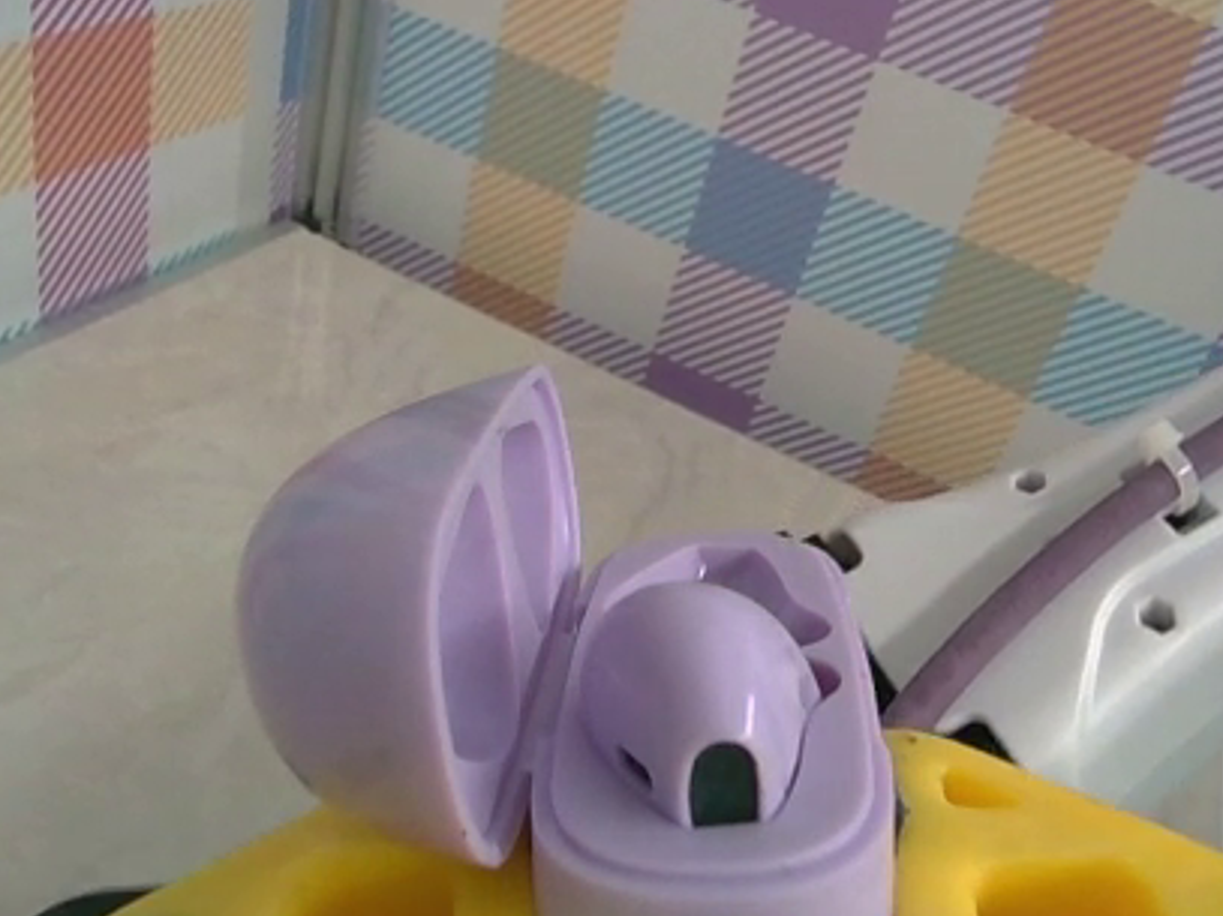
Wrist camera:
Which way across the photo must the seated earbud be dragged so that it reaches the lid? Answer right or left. left
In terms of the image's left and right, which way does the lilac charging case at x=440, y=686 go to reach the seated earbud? right
